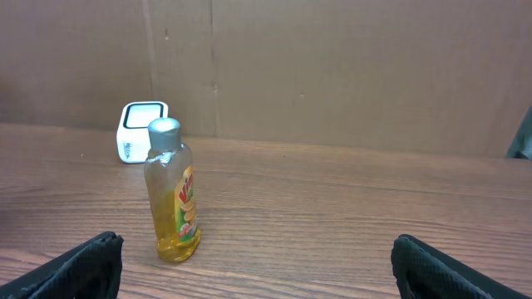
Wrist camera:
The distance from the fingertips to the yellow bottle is 20.4 cm.
